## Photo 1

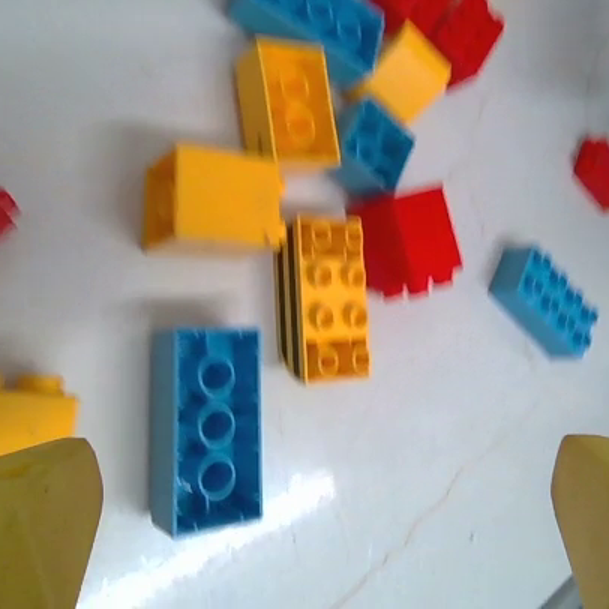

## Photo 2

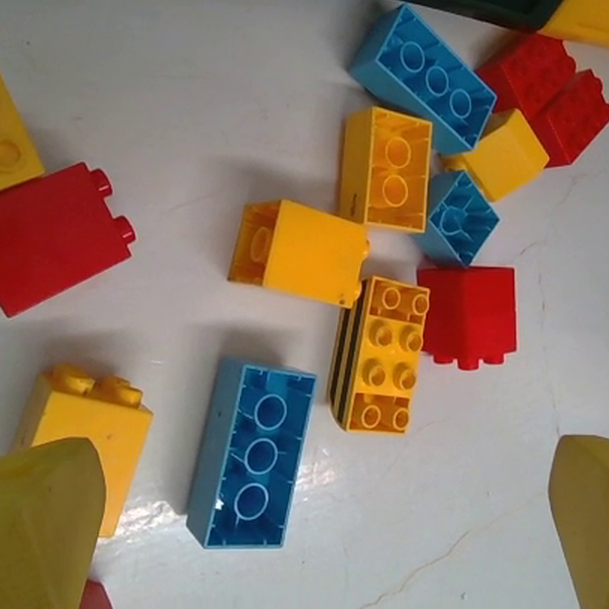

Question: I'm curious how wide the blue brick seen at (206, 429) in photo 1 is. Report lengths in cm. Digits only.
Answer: 3.7

